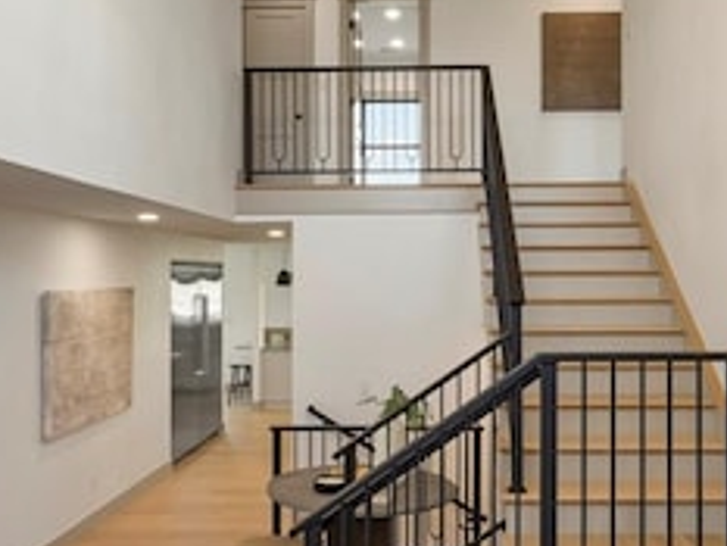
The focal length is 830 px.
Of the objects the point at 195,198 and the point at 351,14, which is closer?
the point at 195,198

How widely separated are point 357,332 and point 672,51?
3105mm

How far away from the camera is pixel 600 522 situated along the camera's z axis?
375 centimetres

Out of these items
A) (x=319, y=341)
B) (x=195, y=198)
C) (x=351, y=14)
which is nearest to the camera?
(x=195, y=198)

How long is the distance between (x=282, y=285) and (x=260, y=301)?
2.24 ft

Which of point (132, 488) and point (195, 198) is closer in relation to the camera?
point (195, 198)

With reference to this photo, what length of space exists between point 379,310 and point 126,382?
218cm

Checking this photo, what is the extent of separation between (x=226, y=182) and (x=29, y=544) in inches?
110

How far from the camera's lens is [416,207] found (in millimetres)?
6569

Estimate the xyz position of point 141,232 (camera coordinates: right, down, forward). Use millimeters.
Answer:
(-1923, -351, 7547)

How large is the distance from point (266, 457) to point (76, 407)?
325 centimetres

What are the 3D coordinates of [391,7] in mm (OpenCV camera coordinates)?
(326, -2702, 8508)

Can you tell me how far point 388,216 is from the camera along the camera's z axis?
6.60 metres

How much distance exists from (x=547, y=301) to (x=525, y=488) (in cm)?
154

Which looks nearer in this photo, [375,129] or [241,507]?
[241,507]

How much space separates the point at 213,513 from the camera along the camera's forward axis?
22.2 ft

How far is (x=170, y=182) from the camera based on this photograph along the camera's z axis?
503cm

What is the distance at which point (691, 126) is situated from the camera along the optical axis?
4.69m

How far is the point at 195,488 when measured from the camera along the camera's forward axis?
7.56 meters

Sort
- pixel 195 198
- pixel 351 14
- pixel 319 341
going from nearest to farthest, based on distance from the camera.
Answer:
pixel 195 198, pixel 319 341, pixel 351 14

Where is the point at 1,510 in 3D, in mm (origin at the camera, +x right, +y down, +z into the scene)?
(-2139, 1426, 5155)

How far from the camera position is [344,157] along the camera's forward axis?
8.12 metres

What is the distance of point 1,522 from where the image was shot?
5154 mm
